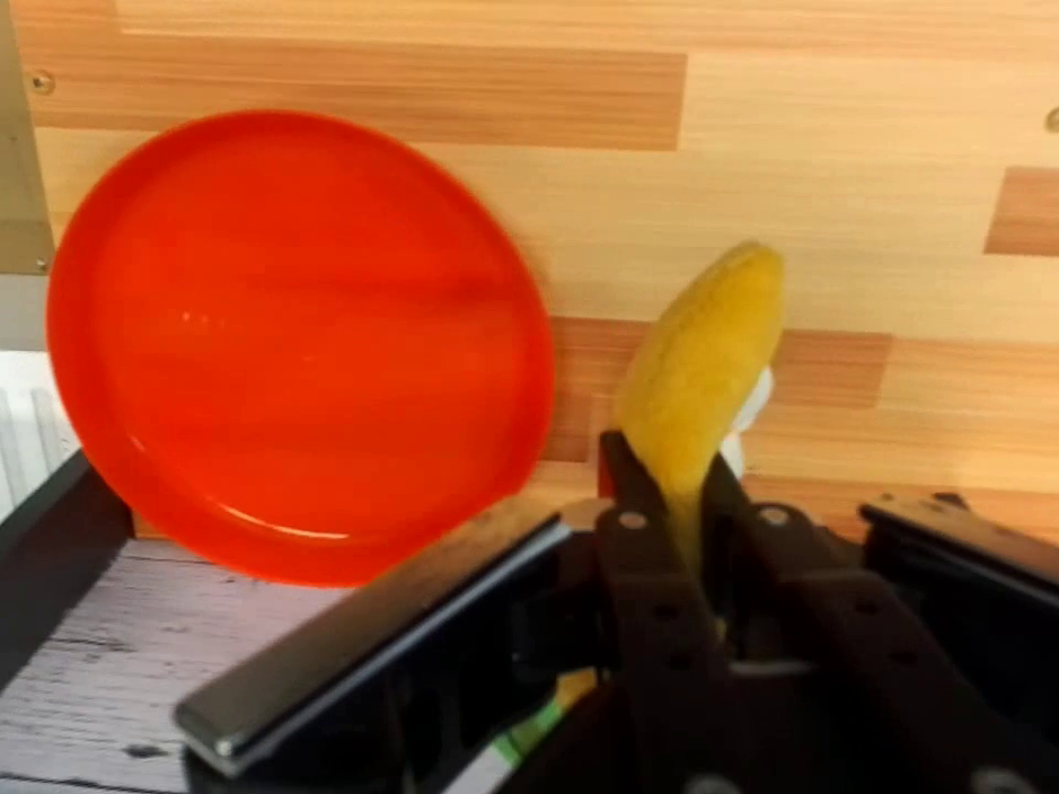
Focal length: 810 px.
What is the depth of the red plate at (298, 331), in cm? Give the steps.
Actual size ≈ 18.8 cm
Edge pixels: (92, 463), (494, 218)
Apparent size = sqrt((494 - 92)^2 + (463 - 218)^2) = 471 px
Depth = focal length * actual size / apparent size = 810 * 18.8 / 471 = 32.3 cm
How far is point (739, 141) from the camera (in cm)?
29.5
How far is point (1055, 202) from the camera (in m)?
0.297
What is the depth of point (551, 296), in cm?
32.1
